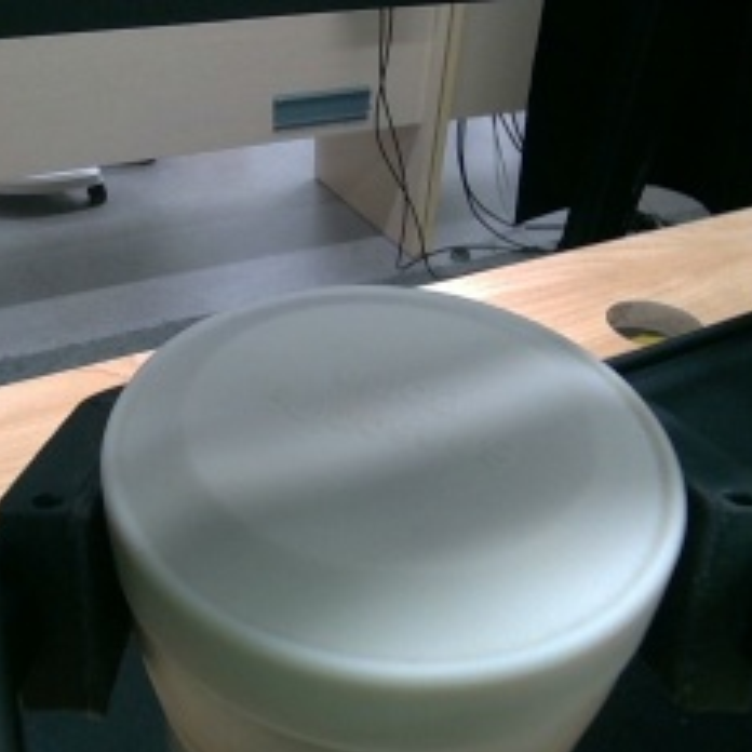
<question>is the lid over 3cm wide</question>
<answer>yep</answer>
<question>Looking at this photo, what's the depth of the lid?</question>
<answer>approx. 7.1cm</answer>
